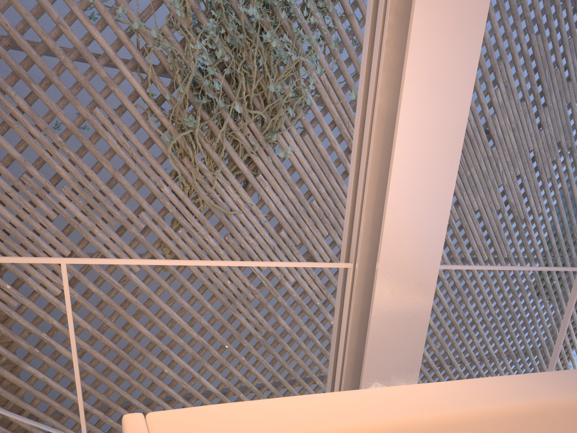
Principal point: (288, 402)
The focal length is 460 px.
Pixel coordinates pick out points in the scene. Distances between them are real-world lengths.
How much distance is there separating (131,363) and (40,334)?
421 millimetres

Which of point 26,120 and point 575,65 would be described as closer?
point 26,120

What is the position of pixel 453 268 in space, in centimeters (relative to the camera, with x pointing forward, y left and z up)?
(110, -39, 32)

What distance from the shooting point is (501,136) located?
2.90 metres

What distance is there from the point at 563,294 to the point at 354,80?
265 cm

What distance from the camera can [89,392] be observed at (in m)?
2.30

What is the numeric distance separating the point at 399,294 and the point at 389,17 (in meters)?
0.48

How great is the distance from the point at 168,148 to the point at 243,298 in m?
0.77

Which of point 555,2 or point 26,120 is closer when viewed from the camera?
point 26,120

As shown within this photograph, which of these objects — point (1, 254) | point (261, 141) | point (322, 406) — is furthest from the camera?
point (261, 141)

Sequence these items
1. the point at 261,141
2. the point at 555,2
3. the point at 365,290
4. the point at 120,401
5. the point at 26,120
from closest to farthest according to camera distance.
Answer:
the point at 365,290, the point at 26,120, the point at 261,141, the point at 120,401, the point at 555,2

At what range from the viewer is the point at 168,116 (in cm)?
202

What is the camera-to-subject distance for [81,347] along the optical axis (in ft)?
7.23

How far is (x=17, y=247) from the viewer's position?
1.93 metres

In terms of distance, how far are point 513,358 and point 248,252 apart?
2.55m

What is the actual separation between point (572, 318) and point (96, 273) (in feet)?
13.2

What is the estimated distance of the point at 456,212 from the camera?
9.70 ft

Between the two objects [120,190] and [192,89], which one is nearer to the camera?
[192,89]

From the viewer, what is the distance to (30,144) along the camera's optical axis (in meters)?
1.82

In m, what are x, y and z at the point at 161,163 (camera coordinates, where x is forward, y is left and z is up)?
(2.12, 0.58, 1.09)

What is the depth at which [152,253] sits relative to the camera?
2192 millimetres

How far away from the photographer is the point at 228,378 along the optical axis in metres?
2.71

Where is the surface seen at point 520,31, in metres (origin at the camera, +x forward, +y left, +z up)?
(2.68, -1.34, 2.14)
